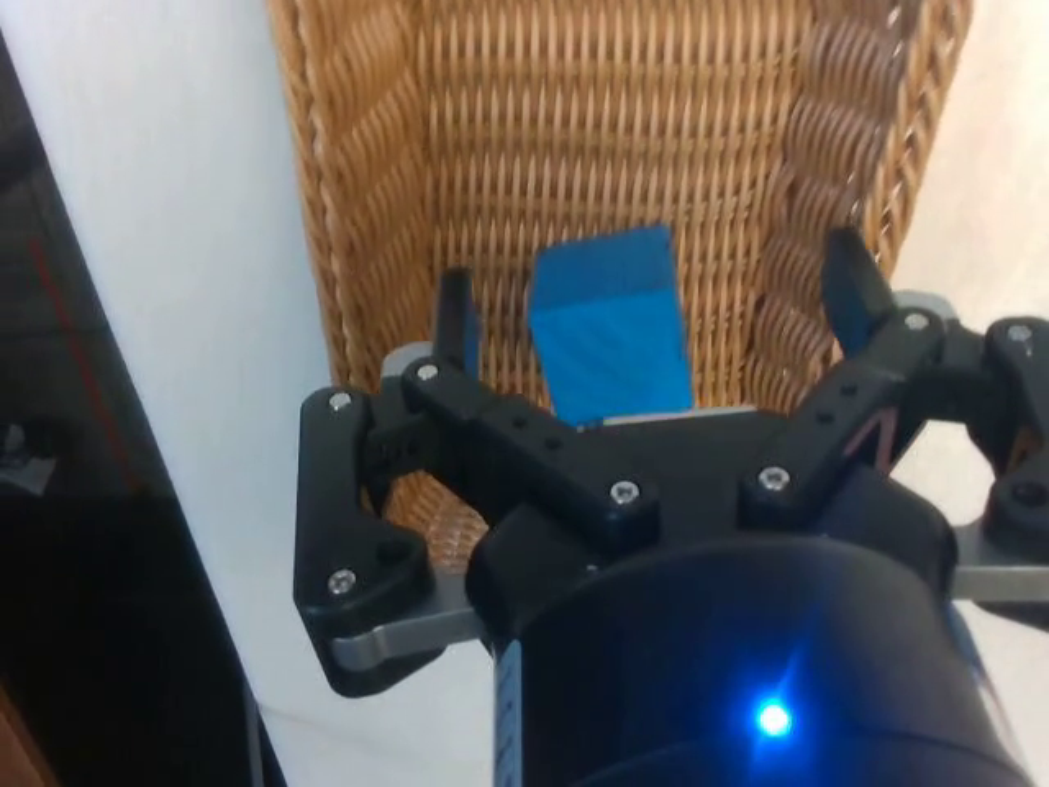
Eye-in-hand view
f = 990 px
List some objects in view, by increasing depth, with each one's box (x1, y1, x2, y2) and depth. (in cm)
blue cube: [528, 226, 693, 425], 32.9 cm
brown wicker basket: [270, 0, 972, 566], 35.2 cm

